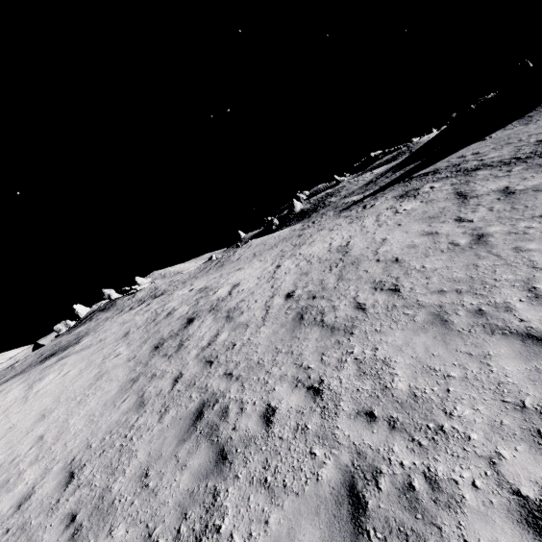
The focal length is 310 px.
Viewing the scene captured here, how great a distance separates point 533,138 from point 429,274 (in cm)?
1639

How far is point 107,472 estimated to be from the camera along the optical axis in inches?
253

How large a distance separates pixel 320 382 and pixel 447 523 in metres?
3.24

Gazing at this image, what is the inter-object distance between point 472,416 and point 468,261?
17.6ft

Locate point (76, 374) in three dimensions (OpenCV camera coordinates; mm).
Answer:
(-7998, 4264, 12436)

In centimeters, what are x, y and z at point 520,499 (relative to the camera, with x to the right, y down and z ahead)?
(270, 248, 324)

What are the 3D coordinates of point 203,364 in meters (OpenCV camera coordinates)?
(-2.10, 2.92, 9.40)

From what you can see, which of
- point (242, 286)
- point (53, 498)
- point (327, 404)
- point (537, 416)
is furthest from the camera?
point (242, 286)

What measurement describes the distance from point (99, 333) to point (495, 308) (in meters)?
19.9

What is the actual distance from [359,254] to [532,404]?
9.16 meters

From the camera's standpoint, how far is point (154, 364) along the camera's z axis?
10805 mm

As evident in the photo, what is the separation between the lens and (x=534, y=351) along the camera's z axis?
4906 mm

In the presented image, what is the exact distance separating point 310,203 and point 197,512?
7043 centimetres

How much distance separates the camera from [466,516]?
3.29 m

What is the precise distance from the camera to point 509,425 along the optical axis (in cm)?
400

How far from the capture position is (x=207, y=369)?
8.99m

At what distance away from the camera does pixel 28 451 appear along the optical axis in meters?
8.23

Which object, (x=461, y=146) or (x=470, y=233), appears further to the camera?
(x=461, y=146)

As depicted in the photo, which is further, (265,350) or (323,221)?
(323,221)

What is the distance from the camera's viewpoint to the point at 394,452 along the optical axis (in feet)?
14.2

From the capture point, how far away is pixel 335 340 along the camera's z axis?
762cm

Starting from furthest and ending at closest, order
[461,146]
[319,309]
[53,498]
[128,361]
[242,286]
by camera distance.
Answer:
[461,146]
[242,286]
[128,361]
[319,309]
[53,498]

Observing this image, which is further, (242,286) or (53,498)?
(242,286)
